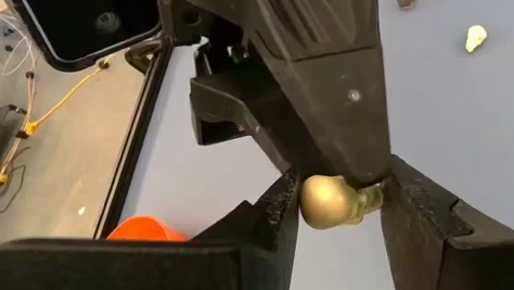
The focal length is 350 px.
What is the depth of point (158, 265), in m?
0.035
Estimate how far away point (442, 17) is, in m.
0.348
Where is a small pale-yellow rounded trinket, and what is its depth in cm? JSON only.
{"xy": [326, 202], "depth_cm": 9.6}
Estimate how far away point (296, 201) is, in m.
0.098
